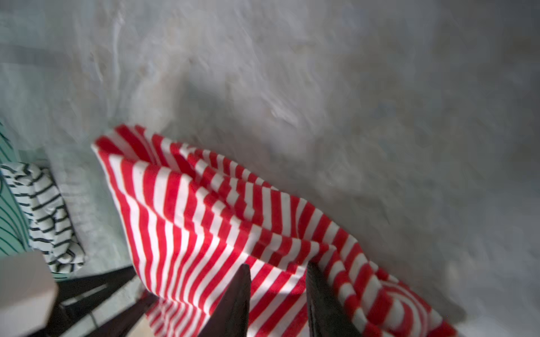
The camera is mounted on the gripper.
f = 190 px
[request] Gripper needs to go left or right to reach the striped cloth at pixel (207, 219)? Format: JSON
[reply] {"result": "left"}
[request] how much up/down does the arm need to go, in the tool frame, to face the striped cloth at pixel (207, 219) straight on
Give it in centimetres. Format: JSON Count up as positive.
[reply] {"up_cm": 1.3}
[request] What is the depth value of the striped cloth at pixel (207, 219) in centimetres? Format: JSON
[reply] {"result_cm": 10.9}
